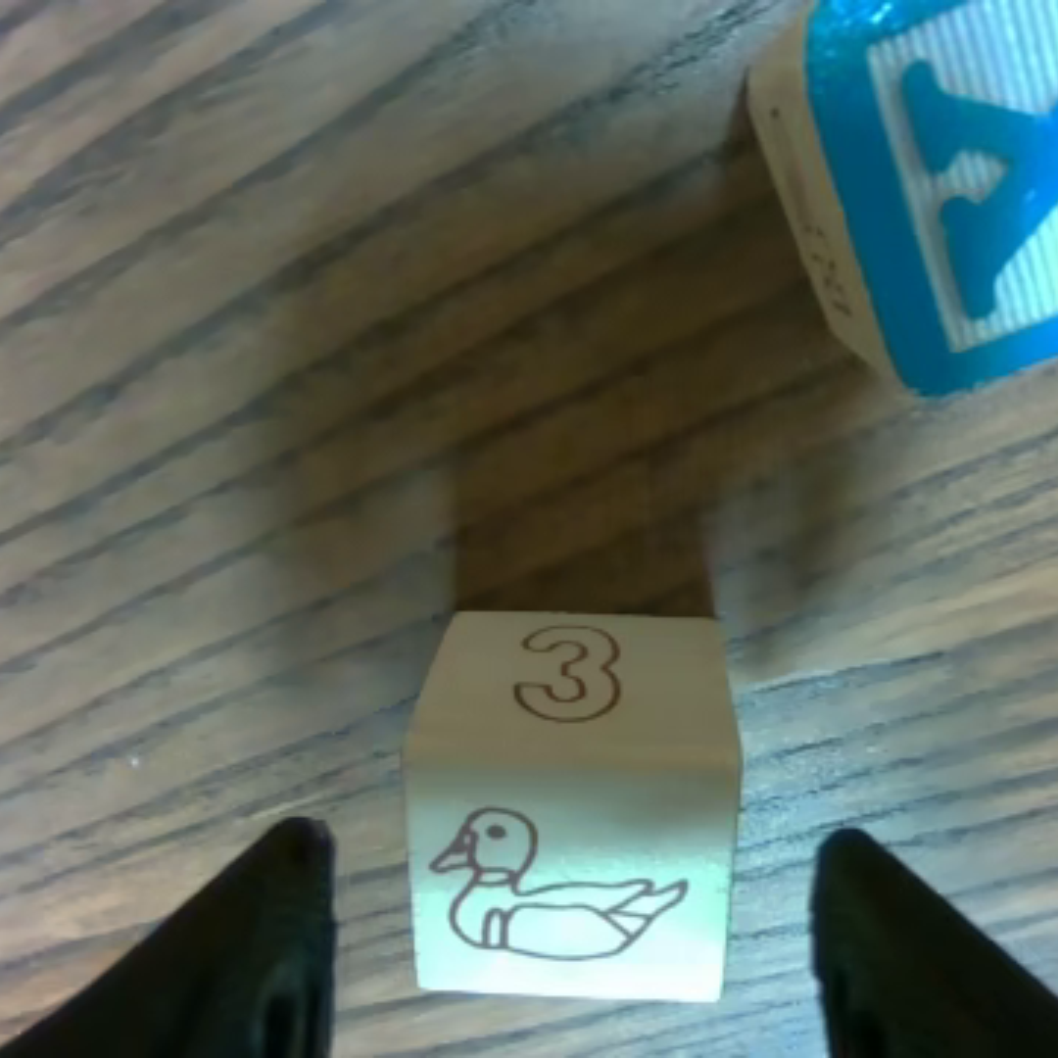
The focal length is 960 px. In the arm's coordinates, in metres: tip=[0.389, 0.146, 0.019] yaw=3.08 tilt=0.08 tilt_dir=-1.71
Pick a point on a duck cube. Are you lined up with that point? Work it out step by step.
Duck cube: pixel (571, 809)
Spot straight below the gripper: (598, 874)
Error right in the image: about -0.003 m
Error up in the image: about 0.012 m
Image right, in the arm's axes = (cos(yaw), sin(yaw)) = (cos(3.08), sin(3.08)) = (-0.998, 0.062)
Image up, in the arm's axes = (-sin(yaw), cos(yaw)) = (-0.062, -0.998)
Move = error right * image right + error up * image up = -0.003 * (-0.998, 0.062) + 0.012 * (-0.062, -0.998) = (0.002, -0.012) m
Target = tip + move = (0.389, 0.146) + (0.002, -0.012) = (0.391, 0.134) m
Length of the move = sqrt(0.002^2 + (-0.012)^2) = 0.012 m
Lined up (within 0.02 m)? 0.012 < 0.02, so yes
